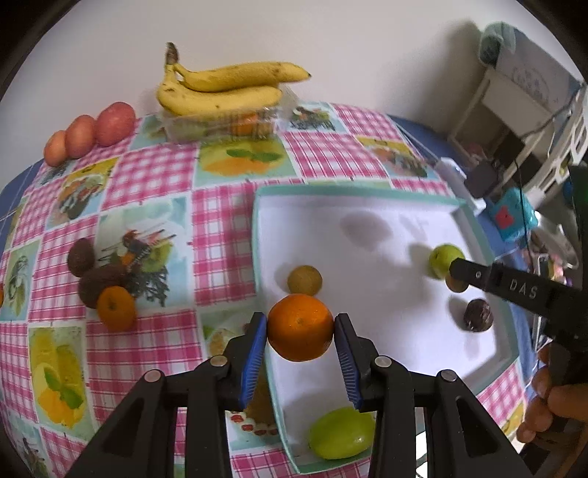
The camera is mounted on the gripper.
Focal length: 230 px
### Which one's nearer, the spot at pixel 381,278 or the spot at pixel 294,104?
spot at pixel 381,278

### Quick one: depth of the spot at pixel 181,189, in cm? Just the number.
21.1

### Please tell me the depth of the spot at pixel 210,183 as seen from the camera. Use cm. Just the number.
22.0

